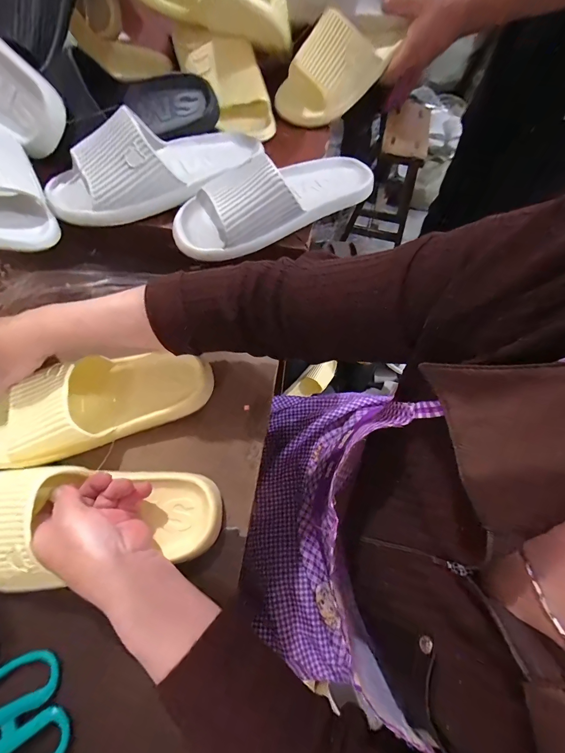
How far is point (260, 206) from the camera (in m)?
0.363
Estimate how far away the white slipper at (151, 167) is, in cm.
40.5
